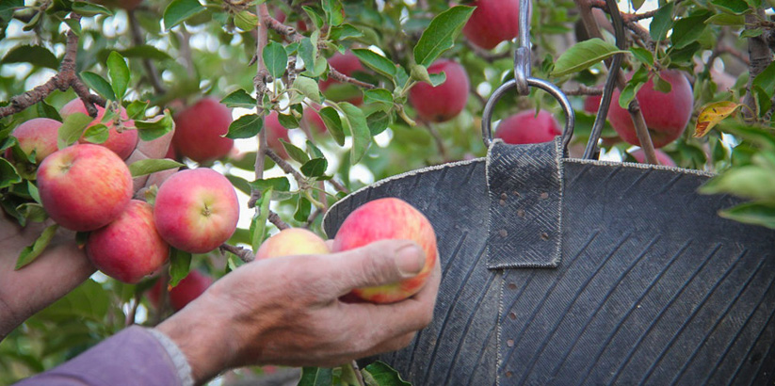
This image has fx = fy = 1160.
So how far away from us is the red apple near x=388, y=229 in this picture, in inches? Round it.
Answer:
33 in
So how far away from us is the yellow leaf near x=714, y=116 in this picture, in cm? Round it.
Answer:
100 cm
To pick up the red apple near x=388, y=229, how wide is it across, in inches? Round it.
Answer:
3 in
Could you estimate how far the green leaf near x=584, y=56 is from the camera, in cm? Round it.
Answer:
100 cm
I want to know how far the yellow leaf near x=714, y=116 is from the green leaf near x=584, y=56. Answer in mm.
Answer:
123 mm
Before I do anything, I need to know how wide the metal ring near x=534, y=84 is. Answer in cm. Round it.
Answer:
7 cm
